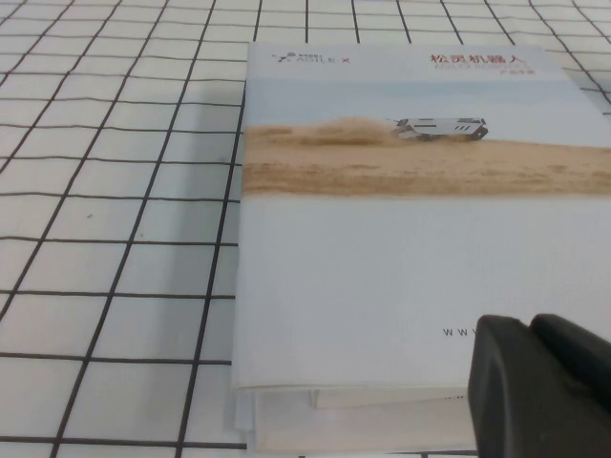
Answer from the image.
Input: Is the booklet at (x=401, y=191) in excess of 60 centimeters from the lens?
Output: no
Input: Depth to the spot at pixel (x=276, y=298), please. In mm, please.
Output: 227 millimeters
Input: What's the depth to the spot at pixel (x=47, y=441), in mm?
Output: 234 millimeters
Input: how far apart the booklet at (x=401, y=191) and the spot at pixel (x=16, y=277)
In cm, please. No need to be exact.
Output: 20 centimeters
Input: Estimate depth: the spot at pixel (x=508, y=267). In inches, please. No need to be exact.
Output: 10 inches
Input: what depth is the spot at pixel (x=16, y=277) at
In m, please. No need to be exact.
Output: 0.30 meters
